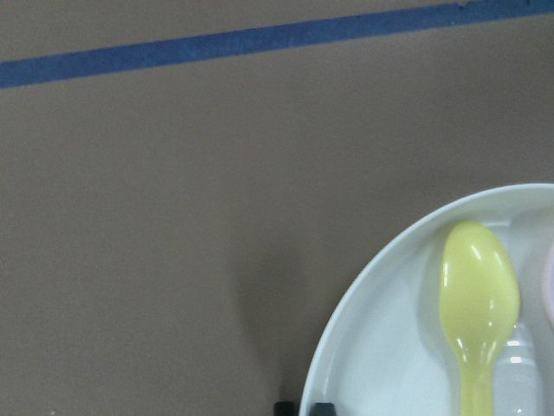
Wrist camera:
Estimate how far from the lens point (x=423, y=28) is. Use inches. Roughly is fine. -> 7 inches
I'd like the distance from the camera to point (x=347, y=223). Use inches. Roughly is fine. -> 6 inches
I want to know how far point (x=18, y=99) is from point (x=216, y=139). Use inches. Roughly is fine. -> 3 inches
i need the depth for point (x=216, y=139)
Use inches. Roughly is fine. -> 6 inches
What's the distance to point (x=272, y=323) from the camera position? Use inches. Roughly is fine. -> 6 inches
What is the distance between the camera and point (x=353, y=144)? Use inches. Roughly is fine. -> 6 inches
